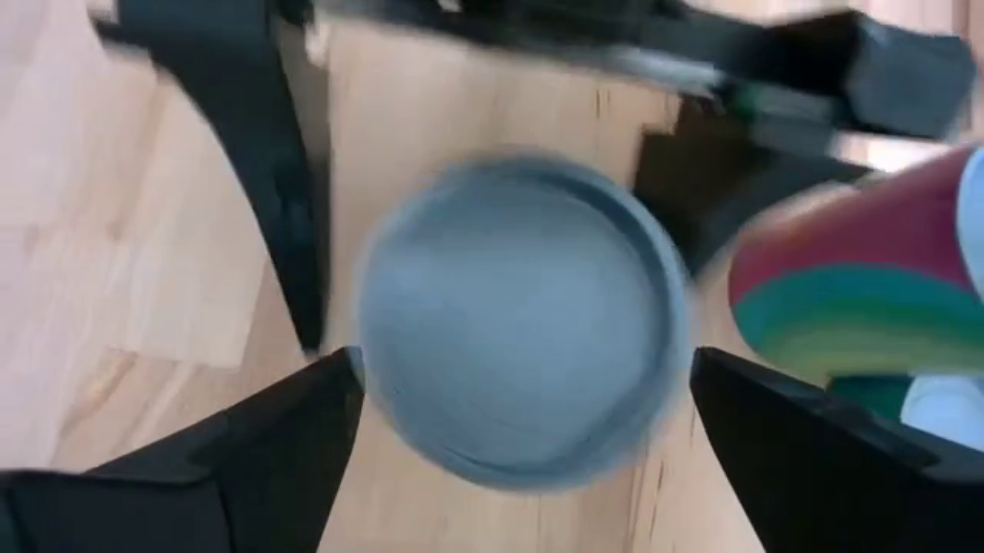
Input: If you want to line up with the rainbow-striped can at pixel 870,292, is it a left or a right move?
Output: right
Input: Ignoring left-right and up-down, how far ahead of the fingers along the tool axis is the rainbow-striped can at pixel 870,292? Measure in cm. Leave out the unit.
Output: 3.0
